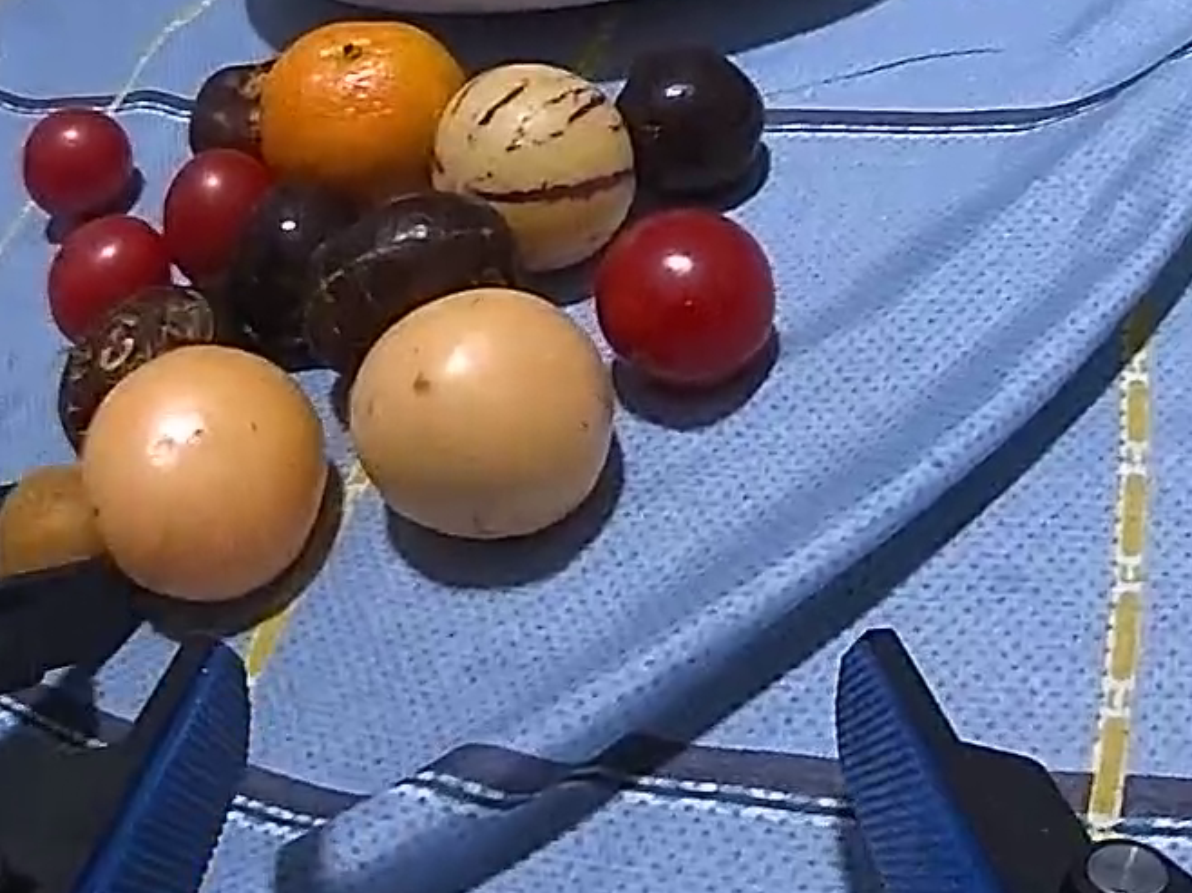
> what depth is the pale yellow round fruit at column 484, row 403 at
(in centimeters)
15.8 centimeters
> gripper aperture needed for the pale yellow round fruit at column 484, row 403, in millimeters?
39 millimeters
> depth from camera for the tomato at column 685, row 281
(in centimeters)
17.7 centimeters
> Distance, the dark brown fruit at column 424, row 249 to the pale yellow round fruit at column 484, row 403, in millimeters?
38 millimeters
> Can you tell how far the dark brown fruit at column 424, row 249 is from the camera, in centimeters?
18.5 centimeters
